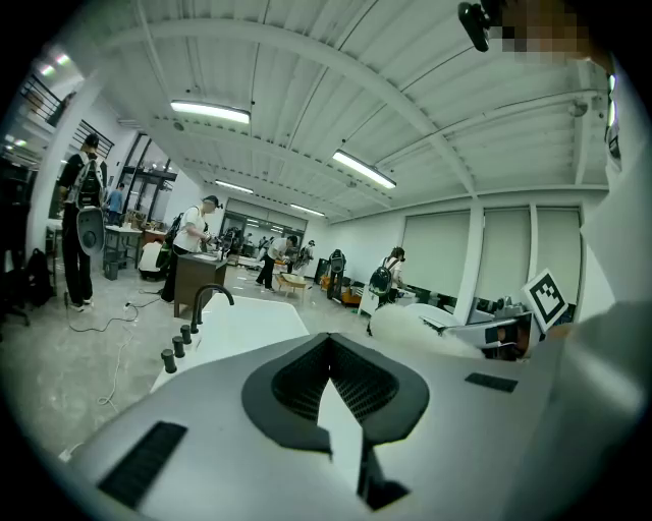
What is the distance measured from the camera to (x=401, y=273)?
343.4cm

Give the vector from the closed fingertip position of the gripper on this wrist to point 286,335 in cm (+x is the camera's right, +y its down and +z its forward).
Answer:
(-27.4, 43.0, 82.3)

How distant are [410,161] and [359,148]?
851 mm

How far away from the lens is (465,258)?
7.470 feet

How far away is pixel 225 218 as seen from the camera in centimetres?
453.7

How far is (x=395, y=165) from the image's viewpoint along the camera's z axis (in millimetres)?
2276

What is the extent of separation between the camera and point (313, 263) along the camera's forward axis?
18.123ft

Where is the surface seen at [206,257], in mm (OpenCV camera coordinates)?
(-1508, -45, 1630)

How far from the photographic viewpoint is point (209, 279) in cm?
147.7

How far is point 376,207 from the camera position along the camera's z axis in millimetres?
4342

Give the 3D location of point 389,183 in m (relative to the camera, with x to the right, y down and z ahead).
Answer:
(1.033, -1.303, 2.308)

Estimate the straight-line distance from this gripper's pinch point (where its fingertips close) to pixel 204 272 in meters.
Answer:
1.918

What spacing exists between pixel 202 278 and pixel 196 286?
124 mm

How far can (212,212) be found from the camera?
6.165 feet

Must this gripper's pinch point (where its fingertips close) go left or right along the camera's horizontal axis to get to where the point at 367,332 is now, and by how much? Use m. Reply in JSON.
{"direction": "right", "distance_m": 0.700}

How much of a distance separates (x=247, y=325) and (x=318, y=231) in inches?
186.62

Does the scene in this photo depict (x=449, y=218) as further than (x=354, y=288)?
No

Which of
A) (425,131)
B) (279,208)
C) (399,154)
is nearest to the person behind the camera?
(425,131)

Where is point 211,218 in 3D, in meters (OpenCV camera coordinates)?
(-3.914, -1.465, 4.380)

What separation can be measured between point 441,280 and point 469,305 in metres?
0.746

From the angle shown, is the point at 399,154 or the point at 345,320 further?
the point at 345,320

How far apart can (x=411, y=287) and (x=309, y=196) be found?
397.8 centimetres

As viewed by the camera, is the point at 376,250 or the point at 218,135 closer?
the point at 218,135

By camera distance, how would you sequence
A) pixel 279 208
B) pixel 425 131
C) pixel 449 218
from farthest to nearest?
1. pixel 279 208
2. pixel 449 218
3. pixel 425 131

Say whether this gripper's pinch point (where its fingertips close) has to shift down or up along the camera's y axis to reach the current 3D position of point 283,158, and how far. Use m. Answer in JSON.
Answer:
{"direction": "up", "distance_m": 1.909}

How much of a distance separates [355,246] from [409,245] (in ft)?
6.527

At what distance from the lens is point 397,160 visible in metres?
2.130
